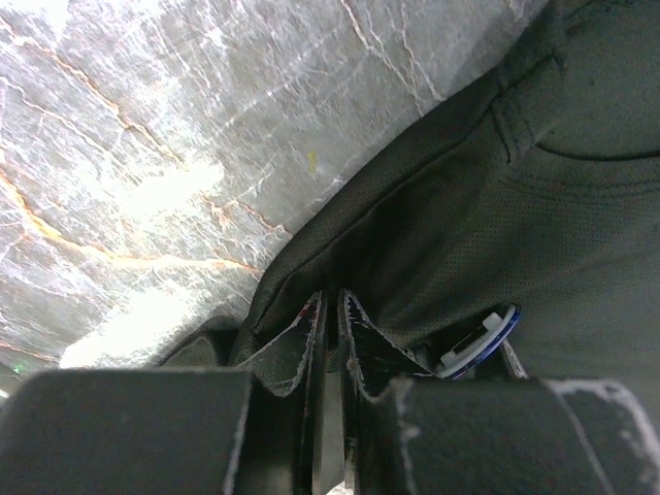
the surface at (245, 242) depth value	5.2 inches
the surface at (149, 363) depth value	6.5 inches
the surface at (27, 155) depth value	4.2 inches
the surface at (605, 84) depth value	4.6 inches
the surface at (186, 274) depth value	5.4 inches
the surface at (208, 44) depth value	3.7 inches
